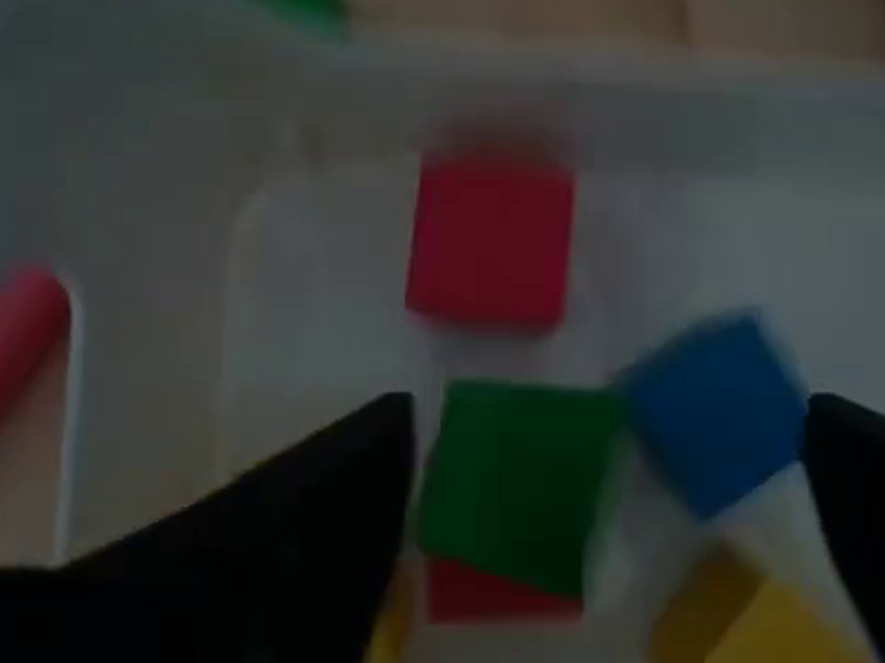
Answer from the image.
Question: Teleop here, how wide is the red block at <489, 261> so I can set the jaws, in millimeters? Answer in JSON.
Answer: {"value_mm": 30}

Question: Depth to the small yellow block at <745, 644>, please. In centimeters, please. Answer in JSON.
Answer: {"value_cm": 13.1}

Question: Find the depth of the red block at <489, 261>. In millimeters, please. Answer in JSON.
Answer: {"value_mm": 138}

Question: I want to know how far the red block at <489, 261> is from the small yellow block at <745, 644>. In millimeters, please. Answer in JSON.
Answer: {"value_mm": 86}

